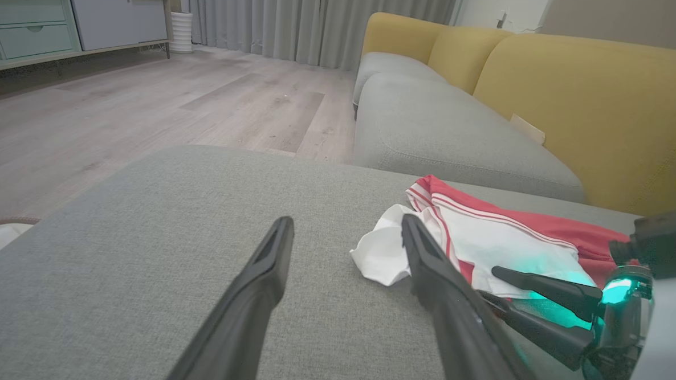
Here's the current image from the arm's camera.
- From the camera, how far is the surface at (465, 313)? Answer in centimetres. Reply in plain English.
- The surface at (465, 313) appears at a camera distance of 6.2 cm.
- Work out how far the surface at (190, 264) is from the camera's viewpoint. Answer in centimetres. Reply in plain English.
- The depth of the surface at (190, 264) is 23.6 cm.
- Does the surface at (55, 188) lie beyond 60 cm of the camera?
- Yes
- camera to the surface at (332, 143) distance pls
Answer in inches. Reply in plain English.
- Along the camera's viewing axis, the surface at (332, 143) is 58.0 in out.
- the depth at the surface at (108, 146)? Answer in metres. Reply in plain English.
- From the lens, the surface at (108, 146) is about 1.106 m away.
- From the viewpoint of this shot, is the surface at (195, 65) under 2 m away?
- No
